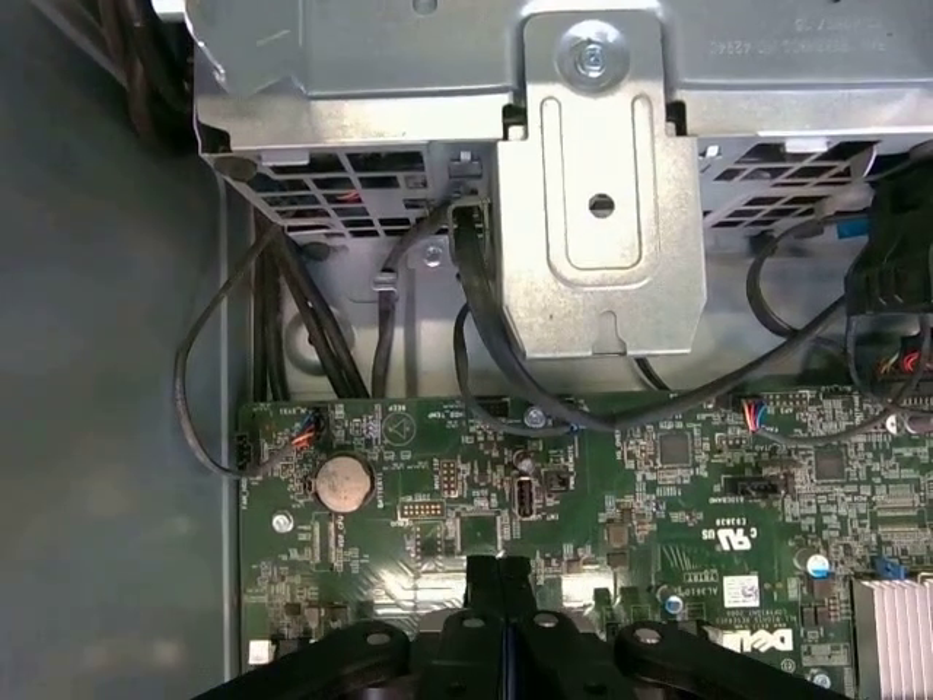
If the grey drive cage were nudged slightly to the left in the image, would the gap between it and the coin battery at column 344, row 480 in the photo shrink?
Options: no | yes
yes
Which way could the coin battery at column 344, row 480 slide in the image and risk hitting the grey drive cage, left or right?
Options: left | right
right
If the grey drive cage and the coin battery at column 344, row 480 were lined up directly in front of the lens without changing how far each is from it, which would be at least partly hidden, the coin battery at column 344, row 480 or the grey drive cage?
Options: the grey drive cage | the coin battery
the coin battery
Does a band rising from the image's bottom edge touch the grey drive cage before it touches the coin battery at column 344, row 480?
Options: no | yes
no
